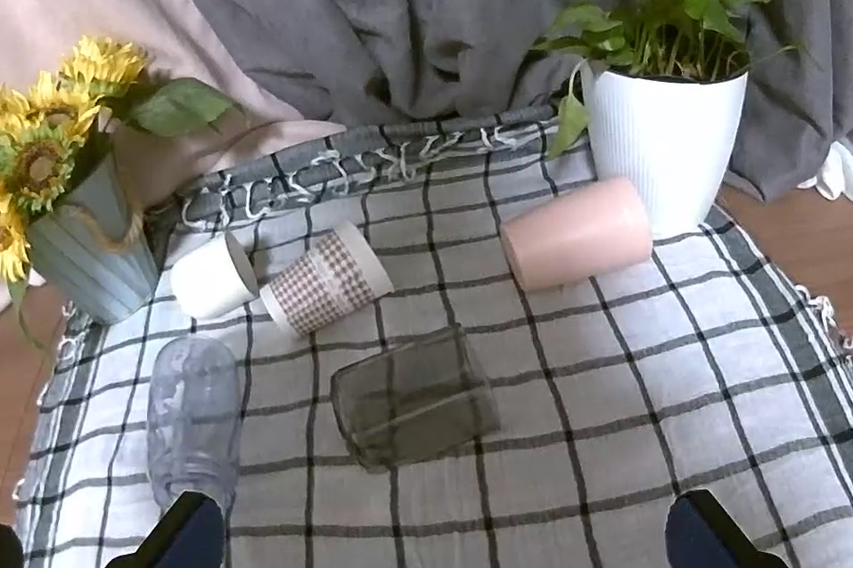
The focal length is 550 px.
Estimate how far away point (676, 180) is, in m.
0.409
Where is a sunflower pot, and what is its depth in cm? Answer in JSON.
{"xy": [91, 252], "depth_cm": 44.1}
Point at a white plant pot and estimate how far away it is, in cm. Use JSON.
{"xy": [660, 135], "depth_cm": 37.5}
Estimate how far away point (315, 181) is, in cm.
57.9
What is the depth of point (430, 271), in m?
0.475
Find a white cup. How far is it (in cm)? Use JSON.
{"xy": [210, 279], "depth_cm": 44.9}
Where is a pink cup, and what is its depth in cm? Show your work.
Pixel: (592, 231)
Endpoints: (564, 194), (588, 277)
Span in pixels = sqrt((588 - 564)^2 + (277 - 194)^2) = 86 px
Actual span ≈ 6.7 cm
Depth = focal length * actual span / span in pixels = 550 * 6.7 / 86 = 42.8 cm
